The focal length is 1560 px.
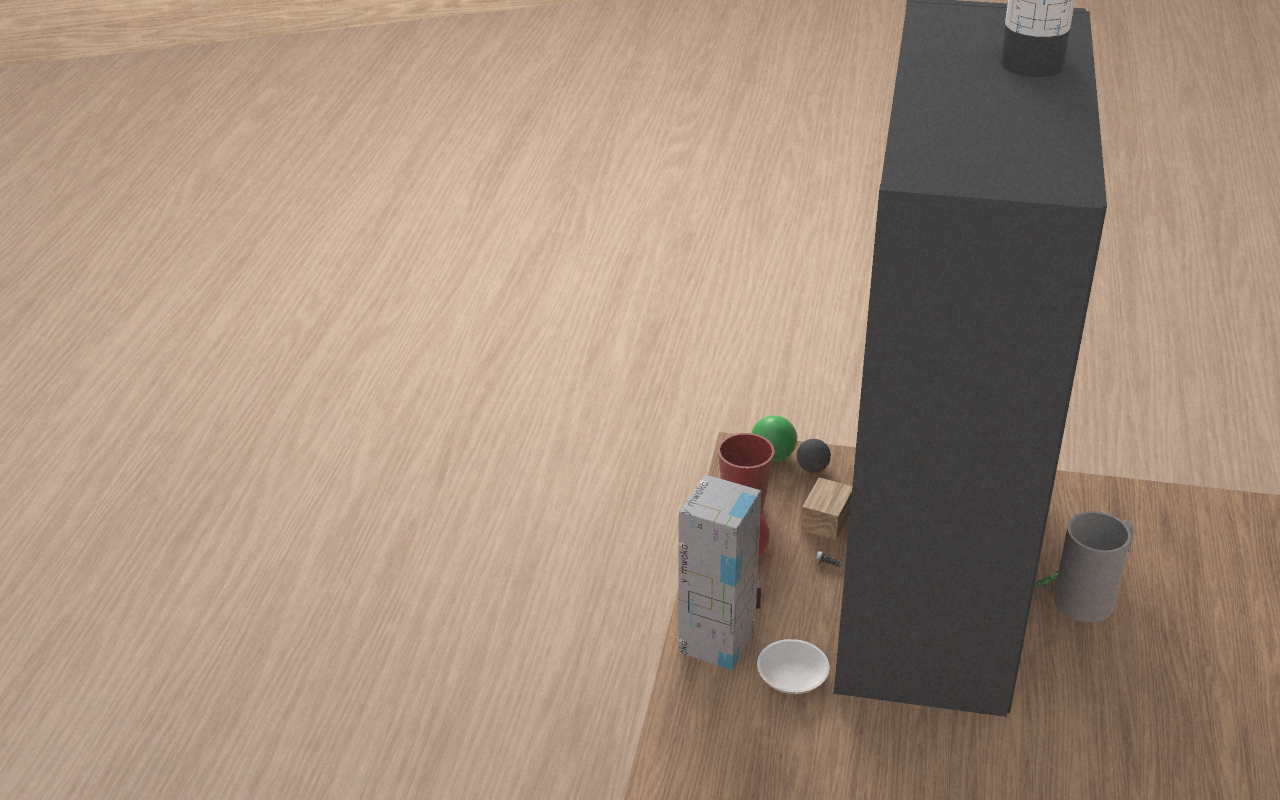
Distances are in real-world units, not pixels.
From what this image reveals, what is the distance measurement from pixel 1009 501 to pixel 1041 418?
0.102 meters

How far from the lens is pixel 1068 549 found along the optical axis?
171.5 centimetres

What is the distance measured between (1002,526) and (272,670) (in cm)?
146.2

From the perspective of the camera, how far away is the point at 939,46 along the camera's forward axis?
1.529 metres

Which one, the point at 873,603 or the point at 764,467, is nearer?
the point at 873,603

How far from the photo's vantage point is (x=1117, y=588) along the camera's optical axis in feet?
5.686

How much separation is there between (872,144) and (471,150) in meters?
1.028

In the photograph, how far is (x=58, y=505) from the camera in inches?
113.92

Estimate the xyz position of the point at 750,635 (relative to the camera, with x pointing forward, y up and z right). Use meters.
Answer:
(1.731, -0.261, 0.123)

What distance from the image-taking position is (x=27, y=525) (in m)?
2.850

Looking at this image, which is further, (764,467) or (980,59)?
(764,467)

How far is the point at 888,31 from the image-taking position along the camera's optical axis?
455.8 centimetres

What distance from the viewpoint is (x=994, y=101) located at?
1431mm

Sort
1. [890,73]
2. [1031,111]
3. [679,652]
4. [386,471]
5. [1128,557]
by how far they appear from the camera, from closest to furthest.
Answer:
[1031,111]
[679,652]
[1128,557]
[386,471]
[890,73]

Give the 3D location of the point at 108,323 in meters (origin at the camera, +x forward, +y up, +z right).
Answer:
(3.378, 0.166, -1.152)

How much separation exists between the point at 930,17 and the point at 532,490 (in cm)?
152.2

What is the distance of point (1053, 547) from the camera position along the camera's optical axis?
1.848 meters
